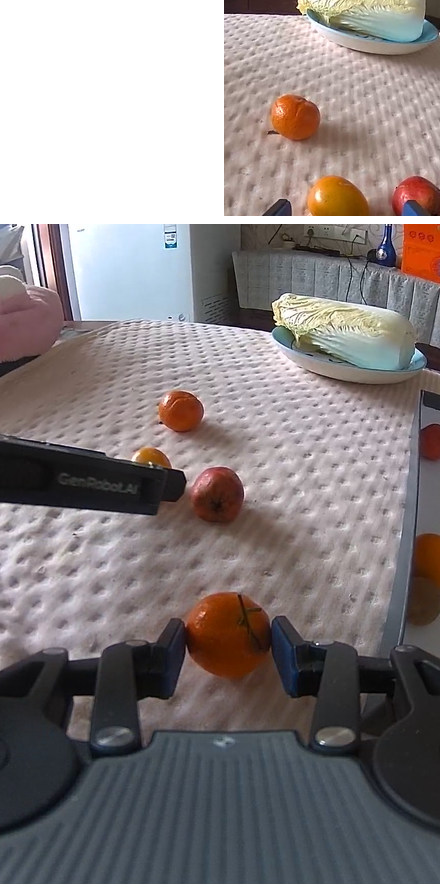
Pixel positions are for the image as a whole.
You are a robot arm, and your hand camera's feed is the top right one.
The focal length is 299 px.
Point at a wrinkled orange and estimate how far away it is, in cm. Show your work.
Pixel: (295, 117)
Endpoints: (272, 105), (317, 129)
Apparent size = √((317 - 272)² + (129 - 105)²) = 51 px
Real size ≈ 4.2 cm
Distance from the camera = focal length × real size / apparent size = 299 × 4.2 / 51 = 24.6 cm
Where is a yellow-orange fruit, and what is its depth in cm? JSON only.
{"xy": [337, 205], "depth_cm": 17.0}
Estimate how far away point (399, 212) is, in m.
0.19
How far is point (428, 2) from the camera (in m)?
2.03
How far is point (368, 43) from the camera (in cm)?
36.7
